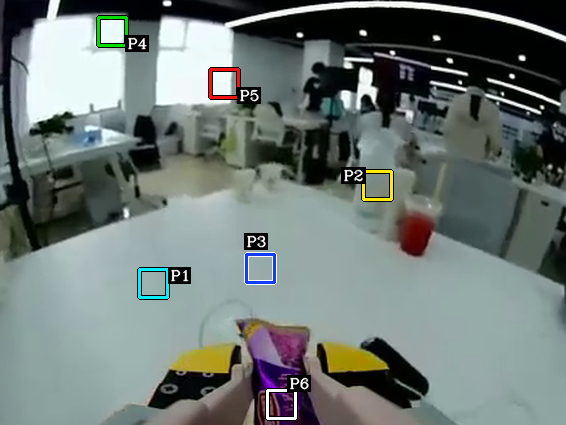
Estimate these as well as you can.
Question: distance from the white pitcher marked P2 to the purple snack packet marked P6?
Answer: 0.634 m.

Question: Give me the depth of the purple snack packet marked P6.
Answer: 0.086 m.

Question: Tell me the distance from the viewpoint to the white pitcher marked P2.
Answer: 0.657 m.

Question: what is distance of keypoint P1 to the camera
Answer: 0.442 m.

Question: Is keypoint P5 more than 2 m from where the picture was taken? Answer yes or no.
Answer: Yes.

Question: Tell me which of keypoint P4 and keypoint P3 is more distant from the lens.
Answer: Keypoint P4.

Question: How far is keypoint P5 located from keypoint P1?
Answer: 5.582 m.

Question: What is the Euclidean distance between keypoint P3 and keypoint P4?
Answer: 4.964 m.

